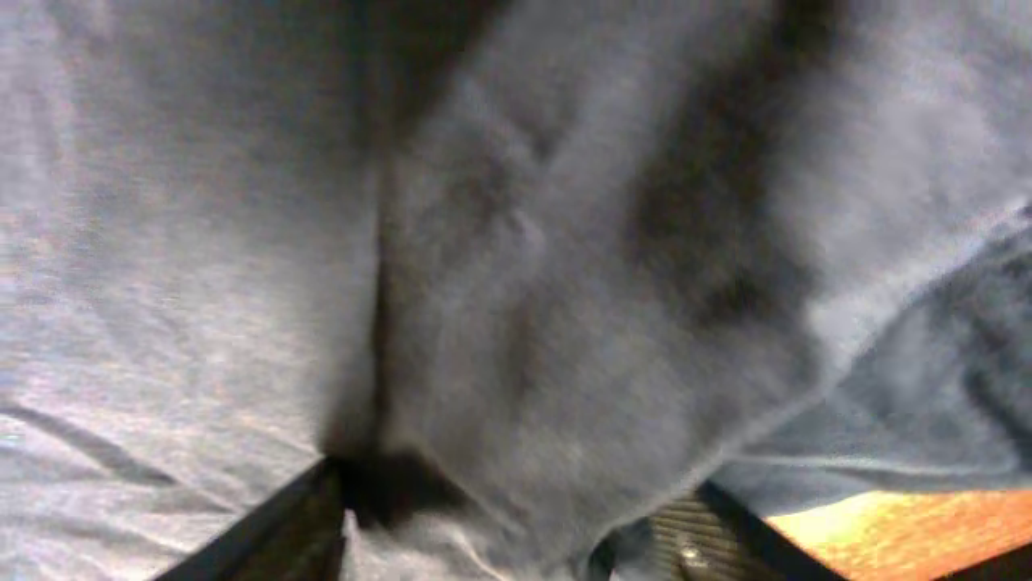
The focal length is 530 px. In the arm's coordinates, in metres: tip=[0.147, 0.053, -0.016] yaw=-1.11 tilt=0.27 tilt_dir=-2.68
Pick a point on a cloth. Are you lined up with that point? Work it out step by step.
Cloth: pixel (518, 241)
Spot straight below the gripper: (509, 481)
Gap right in the picture ≈ 0.001 m
Gap up in the picture ≈ 0.051 m
Picture right, in the arm's axes = (cos(yaw), sin(yaw)) = (cos(-1.11), sin(-1.11)) = (0.445, -0.896)
Picture up, in the arm's axes = (-sin(yaw), cos(yaw)) = (0.896, 0.445)
Move = gap right * picture right + gap up * picture up = 0.001 * (0.445, -0.896) + 0.051 * (0.896, 0.445) = (0.046, 0.022) m
Goal = tip + move = (0.147, 0.053) + (0.046, 0.022) = (0.193, 0.075) m
Distance to move = sqrt(0.046^2 + 0.022^2) = 0.051 m
Lined up (within 0.02 m)? 0.051 >= 0.02, so no
